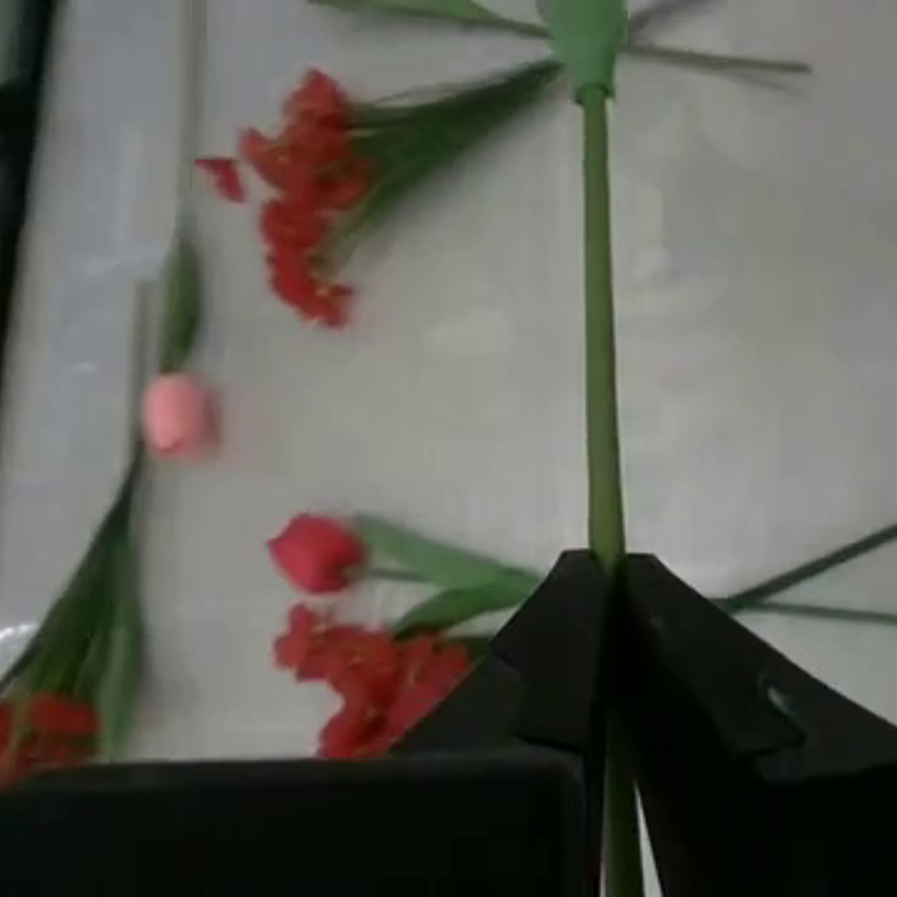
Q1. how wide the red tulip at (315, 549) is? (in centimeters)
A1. 4.1

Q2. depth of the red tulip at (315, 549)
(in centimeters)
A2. 38.1

